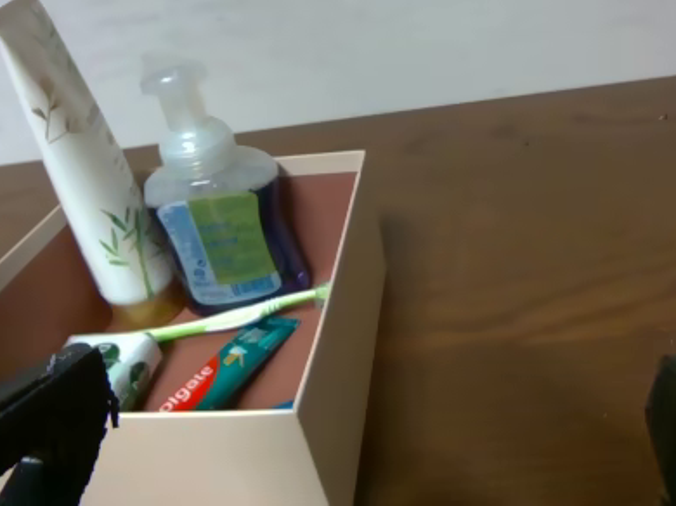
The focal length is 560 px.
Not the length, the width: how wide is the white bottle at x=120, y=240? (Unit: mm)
approx. 39 millimetres

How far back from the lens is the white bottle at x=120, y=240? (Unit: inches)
approx. 12.8 inches

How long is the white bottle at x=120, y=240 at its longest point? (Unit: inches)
approx. 7.9 inches

